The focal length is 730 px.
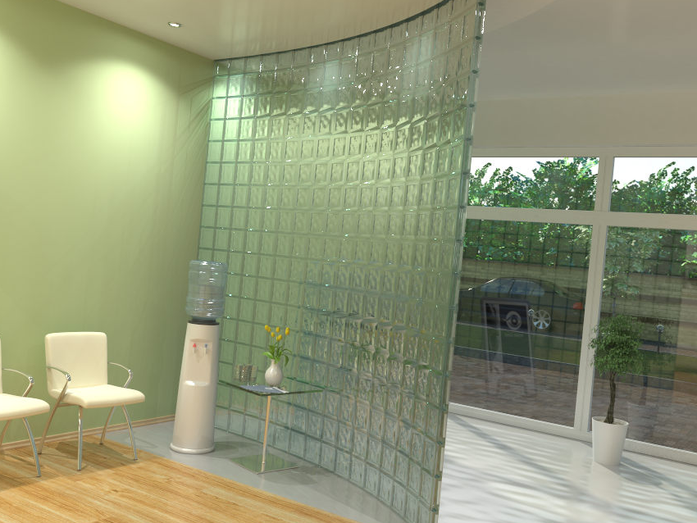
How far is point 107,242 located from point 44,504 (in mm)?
2275

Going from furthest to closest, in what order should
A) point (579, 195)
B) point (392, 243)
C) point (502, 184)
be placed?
point (502, 184) → point (579, 195) → point (392, 243)

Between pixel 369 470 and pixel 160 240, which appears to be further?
pixel 160 240

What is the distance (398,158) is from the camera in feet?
16.7

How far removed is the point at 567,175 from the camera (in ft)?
24.8

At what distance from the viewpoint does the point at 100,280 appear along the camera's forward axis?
5983 mm

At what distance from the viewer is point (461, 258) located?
427 centimetres

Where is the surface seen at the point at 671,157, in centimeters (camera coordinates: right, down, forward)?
(314, -101, 698)

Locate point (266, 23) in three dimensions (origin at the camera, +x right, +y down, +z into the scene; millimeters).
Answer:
(-616, -1802, 5529)

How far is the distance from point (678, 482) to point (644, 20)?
377 cm

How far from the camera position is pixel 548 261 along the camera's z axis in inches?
300

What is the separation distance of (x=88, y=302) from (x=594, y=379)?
4868 millimetres

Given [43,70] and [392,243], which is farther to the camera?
[43,70]

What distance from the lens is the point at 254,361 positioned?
6304 millimetres

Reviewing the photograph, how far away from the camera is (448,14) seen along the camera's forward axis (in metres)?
4.63

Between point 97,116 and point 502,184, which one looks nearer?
point 97,116

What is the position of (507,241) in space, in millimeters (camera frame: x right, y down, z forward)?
(1735, -219, 7903)

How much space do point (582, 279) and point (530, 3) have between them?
3.60 metres

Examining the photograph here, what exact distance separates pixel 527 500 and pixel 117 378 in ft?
11.4

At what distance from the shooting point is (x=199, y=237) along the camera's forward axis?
6.81 meters

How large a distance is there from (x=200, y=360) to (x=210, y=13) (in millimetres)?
2643

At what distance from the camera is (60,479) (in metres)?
4.89

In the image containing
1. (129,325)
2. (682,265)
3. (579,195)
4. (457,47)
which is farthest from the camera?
(579,195)
